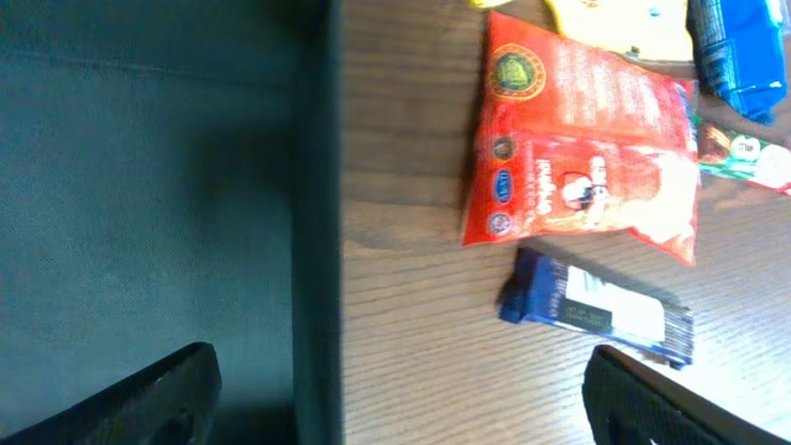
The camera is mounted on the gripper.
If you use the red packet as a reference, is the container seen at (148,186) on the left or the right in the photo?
Left

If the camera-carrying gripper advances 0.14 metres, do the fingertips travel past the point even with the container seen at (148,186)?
Yes

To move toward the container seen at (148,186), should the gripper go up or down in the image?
Up

